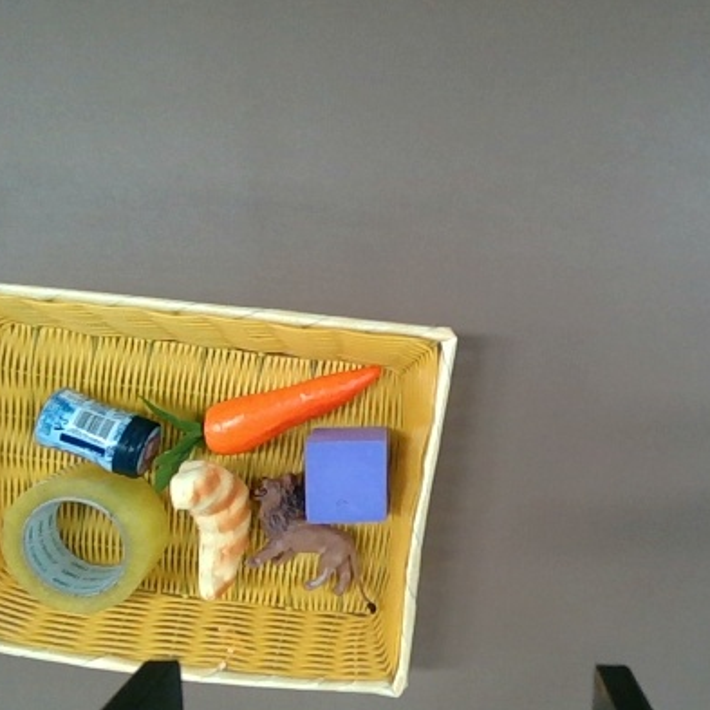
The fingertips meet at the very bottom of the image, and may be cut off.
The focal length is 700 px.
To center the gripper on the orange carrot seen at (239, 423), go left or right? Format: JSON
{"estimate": "left"}
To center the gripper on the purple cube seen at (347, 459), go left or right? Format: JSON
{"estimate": "left"}
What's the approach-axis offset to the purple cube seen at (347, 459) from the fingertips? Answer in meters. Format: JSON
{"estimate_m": 0.352}
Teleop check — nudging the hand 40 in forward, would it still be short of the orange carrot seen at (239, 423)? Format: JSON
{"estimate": false}
